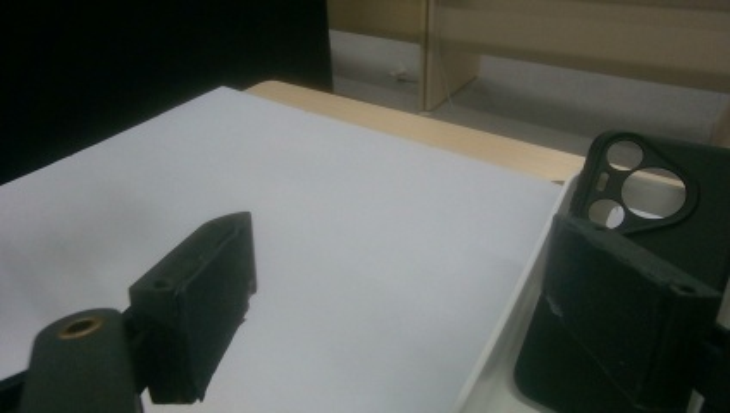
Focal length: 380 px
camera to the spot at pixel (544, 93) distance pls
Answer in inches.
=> about 78 in
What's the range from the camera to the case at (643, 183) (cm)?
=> about 22 cm
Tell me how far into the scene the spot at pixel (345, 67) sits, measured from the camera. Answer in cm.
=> about 245 cm
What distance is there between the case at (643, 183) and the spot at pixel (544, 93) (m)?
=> about 2.03 m
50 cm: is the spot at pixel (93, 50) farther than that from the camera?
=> yes
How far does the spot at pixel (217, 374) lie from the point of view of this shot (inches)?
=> about 10 in
